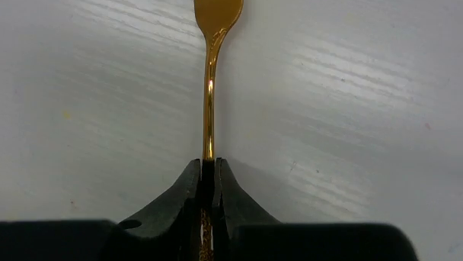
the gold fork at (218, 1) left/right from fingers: right 4 millimeters
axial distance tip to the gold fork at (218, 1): 53 millimeters
